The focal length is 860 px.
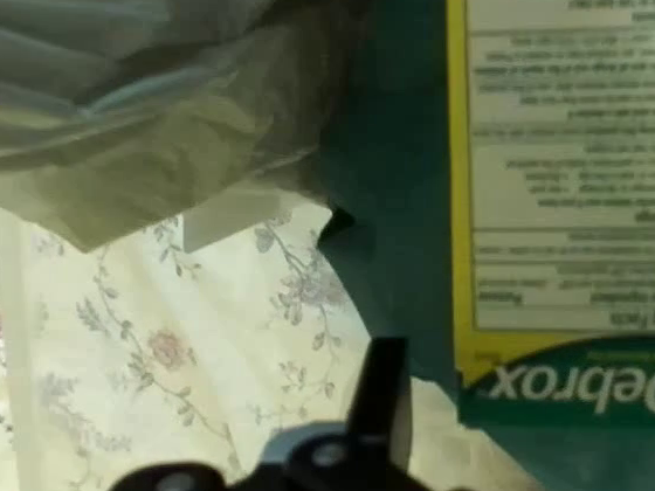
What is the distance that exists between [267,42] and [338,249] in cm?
5.7

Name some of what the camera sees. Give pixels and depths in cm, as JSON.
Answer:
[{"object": "yellow box", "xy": [579, 128], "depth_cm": 13.6}]

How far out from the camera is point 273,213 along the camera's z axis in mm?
284

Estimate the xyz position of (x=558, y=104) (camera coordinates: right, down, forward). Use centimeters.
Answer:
(3.8, -2.3, 13.7)

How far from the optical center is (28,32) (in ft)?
0.50

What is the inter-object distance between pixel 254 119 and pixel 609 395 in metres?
0.10

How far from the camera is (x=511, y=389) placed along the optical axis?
0.482 ft

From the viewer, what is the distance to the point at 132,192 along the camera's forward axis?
196 millimetres

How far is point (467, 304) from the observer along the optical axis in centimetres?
14.7

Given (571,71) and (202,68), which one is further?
(202,68)

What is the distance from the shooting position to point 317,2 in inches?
8.27

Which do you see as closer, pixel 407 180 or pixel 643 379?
pixel 643 379

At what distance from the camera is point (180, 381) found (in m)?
0.54

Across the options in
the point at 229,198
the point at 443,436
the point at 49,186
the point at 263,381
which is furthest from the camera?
the point at 263,381

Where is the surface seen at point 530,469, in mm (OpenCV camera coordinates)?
(45, 50, 184)

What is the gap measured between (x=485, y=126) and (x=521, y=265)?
2.4 cm

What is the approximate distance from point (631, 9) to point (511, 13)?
0.02m

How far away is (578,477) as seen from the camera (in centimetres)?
17.5
